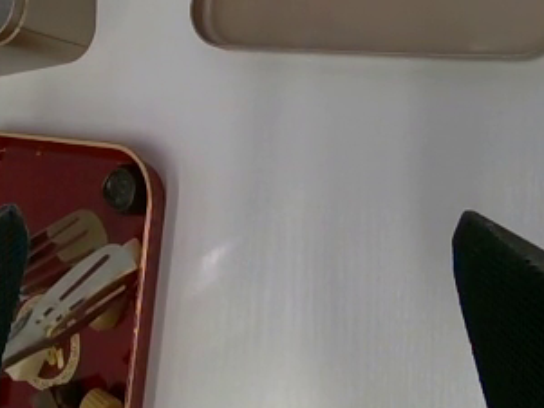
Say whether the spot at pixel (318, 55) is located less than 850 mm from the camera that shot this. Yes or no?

Yes

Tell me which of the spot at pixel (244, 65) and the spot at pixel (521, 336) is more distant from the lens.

The spot at pixel (244, 65)

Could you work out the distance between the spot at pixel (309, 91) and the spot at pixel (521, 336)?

241 mm

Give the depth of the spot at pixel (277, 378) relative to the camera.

348 mm

